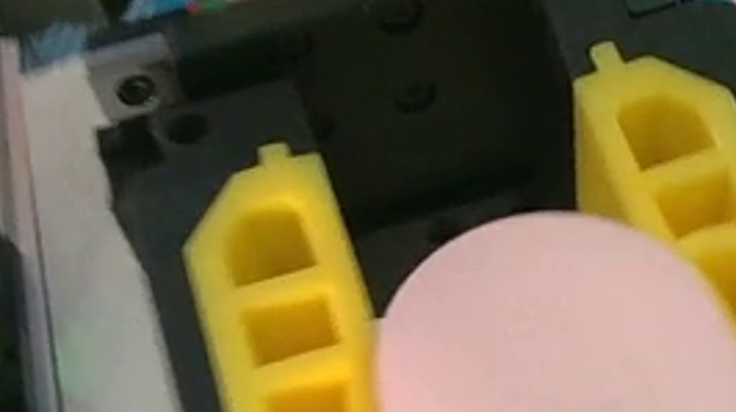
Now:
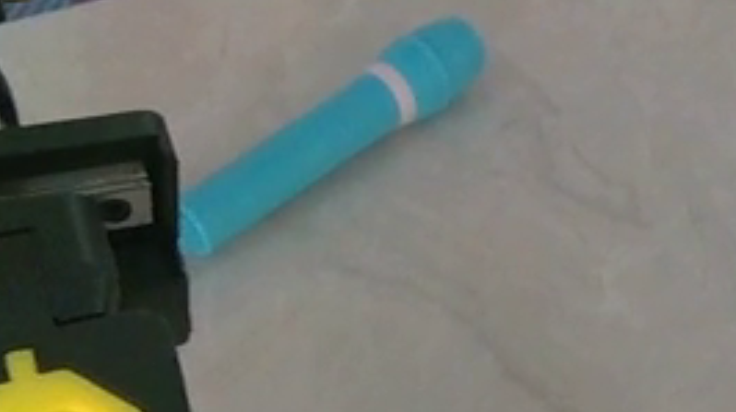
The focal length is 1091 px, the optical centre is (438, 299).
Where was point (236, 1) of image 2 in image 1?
out of view
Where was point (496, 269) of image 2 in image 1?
out of view
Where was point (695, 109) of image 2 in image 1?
out of view
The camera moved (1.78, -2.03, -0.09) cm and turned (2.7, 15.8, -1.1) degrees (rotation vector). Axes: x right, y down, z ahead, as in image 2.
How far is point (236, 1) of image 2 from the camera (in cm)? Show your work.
Match in image 1: out of view, so can't triangulate
Depth by eye ≈ 68.9 cm
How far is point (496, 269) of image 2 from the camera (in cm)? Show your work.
Match in image 1: out of view, so can't triangulate
Depth by eye ≈ 54.3 cm
